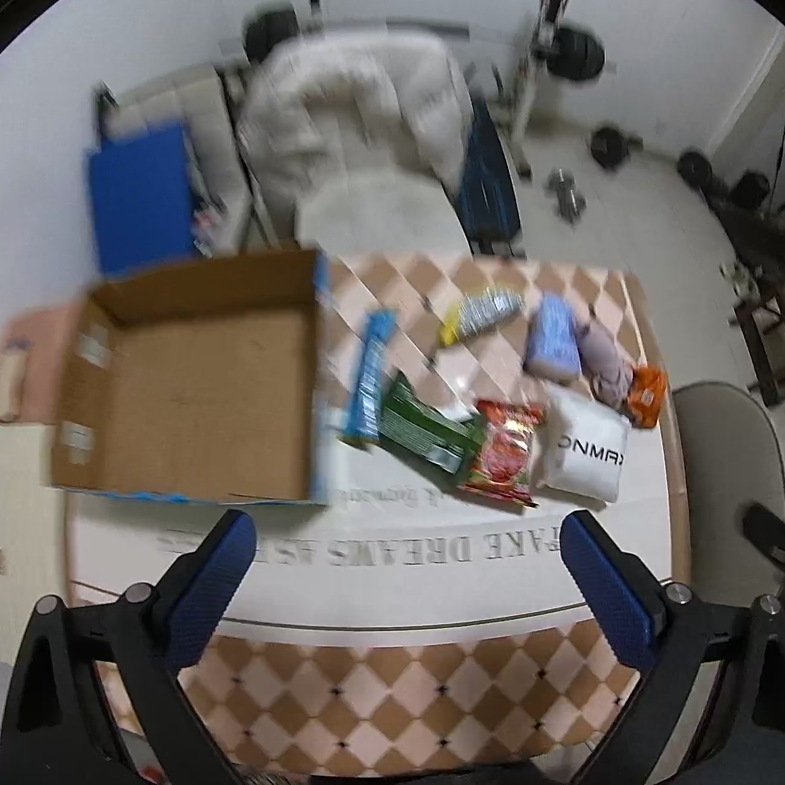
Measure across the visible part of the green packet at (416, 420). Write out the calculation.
Actual size: about 11.1 cm
Endpoints: (383, 399), (472, 456)
Apparent size = sqrt((472 - 383)^2 + (456 - 399)^2) = 106 px
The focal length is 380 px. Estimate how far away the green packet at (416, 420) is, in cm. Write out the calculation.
Distance = focal length * actual size / apparent size = 380 * 11.1 / 106 = 39.8 cm
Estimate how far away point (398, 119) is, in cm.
77.0
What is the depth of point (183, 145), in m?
0.66
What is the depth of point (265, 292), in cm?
41.3
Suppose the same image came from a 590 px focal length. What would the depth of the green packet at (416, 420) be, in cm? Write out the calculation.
Distance = focal length * actual size / apparent size = 590 * 11.1 / 106 = 61.8 cm
